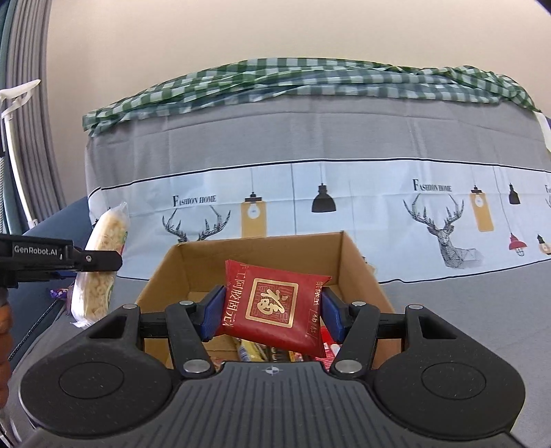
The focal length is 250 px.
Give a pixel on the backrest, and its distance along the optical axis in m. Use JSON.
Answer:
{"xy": [344, 203], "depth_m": 0.586}

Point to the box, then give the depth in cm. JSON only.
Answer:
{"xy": [357, 262], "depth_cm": 33.3}

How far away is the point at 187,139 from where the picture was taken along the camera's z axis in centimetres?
61.3

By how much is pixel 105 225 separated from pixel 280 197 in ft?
1.46

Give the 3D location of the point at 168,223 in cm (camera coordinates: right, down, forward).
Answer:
(-26.8, -1.9, 63.4)

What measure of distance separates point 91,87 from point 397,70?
1.07 m

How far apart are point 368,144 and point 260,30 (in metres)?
0.51

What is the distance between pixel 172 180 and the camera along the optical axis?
0.63 meters

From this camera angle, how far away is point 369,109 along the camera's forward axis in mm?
574

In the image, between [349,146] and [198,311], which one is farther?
[349,146]

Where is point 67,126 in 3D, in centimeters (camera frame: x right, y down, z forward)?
(-85.3, -43.3, 75.7)

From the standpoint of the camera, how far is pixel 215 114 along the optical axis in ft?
1.95

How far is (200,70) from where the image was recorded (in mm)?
693

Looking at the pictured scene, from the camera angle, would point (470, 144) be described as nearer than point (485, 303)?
No

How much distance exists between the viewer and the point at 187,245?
40.3cm

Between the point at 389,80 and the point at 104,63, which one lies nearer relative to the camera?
the point at 389,80

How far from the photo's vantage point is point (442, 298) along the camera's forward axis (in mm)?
392

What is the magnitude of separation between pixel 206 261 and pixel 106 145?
0.51m

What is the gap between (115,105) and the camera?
57.3 cm
